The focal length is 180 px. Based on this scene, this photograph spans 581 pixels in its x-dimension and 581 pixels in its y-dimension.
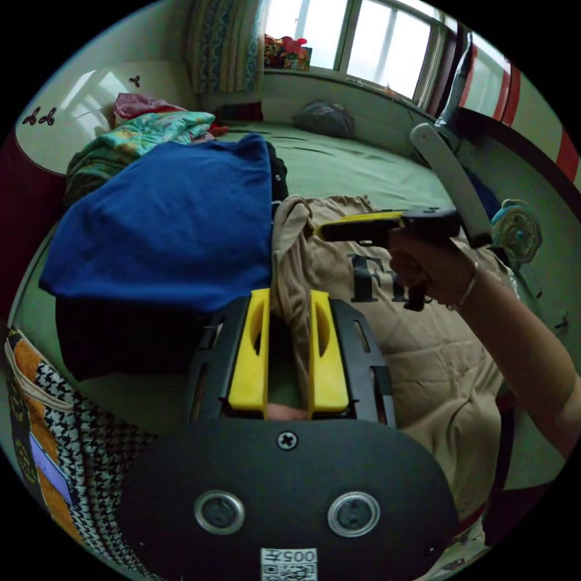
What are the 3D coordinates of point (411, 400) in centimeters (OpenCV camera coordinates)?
(16.3, 14.3, 18.2)

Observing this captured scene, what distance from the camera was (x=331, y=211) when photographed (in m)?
0.335

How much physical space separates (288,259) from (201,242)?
9.0 cm

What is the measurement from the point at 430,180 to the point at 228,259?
45.39 inches

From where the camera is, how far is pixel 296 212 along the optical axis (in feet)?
0.641

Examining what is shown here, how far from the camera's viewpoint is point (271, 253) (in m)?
0.190

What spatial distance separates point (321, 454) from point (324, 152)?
2.711 feet

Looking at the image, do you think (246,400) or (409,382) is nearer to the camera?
(246,400)

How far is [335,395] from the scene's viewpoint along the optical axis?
0.205ft

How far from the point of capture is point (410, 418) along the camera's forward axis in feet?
0.560

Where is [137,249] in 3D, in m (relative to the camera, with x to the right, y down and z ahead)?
(-0.126, -0.036, 0.118)

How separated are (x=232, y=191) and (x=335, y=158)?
596 mm

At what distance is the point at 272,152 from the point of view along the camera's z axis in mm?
243

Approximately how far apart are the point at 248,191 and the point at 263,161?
0.062 m

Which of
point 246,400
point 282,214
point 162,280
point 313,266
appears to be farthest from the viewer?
point 313,266

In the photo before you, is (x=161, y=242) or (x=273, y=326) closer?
(x=161, y=242)

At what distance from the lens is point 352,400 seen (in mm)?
60

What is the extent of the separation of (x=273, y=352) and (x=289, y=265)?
91 mm

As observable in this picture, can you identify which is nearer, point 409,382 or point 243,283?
point 243,283

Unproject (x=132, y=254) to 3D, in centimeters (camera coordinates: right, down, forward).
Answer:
(-12.9, -3.2, 11.4)

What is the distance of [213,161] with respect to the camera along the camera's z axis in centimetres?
20.1

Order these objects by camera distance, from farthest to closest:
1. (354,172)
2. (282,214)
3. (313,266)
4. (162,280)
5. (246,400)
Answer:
(354,172)
(313,266)
(282,214)
(162,280)
(246,400)

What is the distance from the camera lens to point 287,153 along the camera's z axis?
1.768 feet
